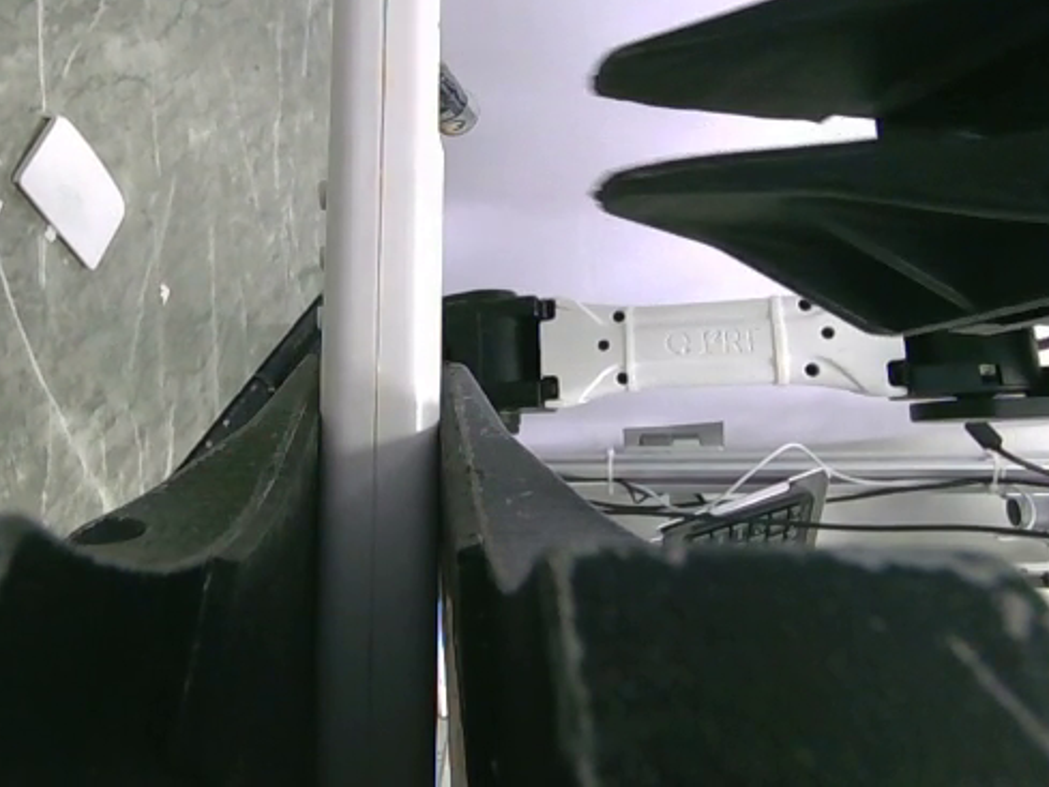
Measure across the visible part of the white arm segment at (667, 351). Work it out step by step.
Physical size ≈ 19.0 cm
Edge pixels: (541, 354), (901, 347)
Apparent size = √((901 − 541)² + (354 − 347)²) = 360 px
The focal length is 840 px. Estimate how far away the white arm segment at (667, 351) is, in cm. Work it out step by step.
Depth = focal length × physical size / apparent size = 840 × 19.0 / 360 = 44.3 cm
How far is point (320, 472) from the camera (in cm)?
10.9
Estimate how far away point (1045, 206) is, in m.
0.14
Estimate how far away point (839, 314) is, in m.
0.19
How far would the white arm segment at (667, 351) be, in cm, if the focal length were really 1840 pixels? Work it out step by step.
Depth = focal length × physical size / apparent size = 1840 × 19.0 / 360 = 97.1 cm
